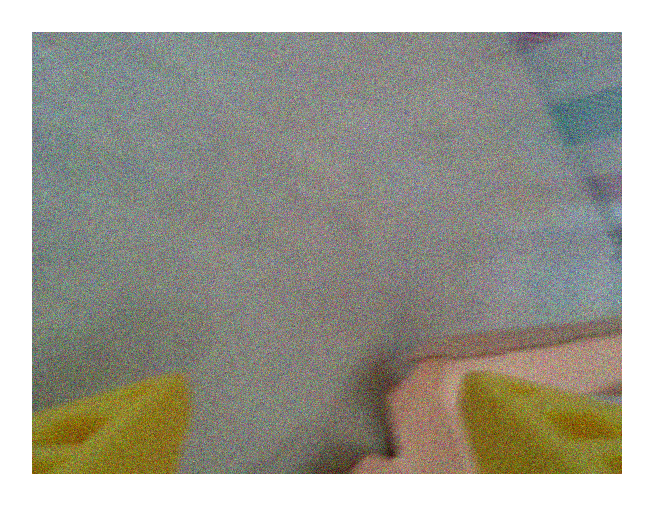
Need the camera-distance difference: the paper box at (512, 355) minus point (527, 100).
-16.7 centimeters
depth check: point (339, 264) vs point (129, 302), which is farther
Point (339, 264)
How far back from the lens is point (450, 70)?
23.1 centimeters
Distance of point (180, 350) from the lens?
11.4 centimeters
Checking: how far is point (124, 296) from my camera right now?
10.3 centimeters
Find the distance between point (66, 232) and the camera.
9.3 centimeters
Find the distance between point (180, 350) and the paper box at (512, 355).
13.6 centimeters
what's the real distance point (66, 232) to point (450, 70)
22.9 centimeters
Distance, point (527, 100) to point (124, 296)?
35.9 centimeters
